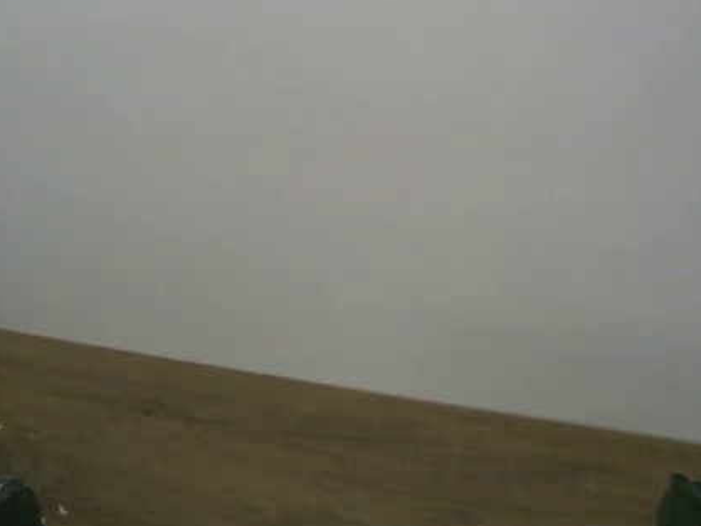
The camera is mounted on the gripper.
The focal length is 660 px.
<question>I'd like the distance from the camera to the surface at (495, 506). A rough figure will do.</question>
<answer>around 0.56 meters</answer>
<question>Distance from camera to the surface at (567, 506): does it exceed 0.4 meters? Return a boolean.</question>
<answer>true</answer>
<question>What distance is there between the surface at (631, 451) and the surface at (483, 520)? A rough figure will do.</question>
<answer>around 0.16 meters</answer>
<question>Tell me how far into the scene the surface at (483, 520) sits, measured from the camera. A rough figure will do.</question>
<answer>around 0.55 meters</answer>
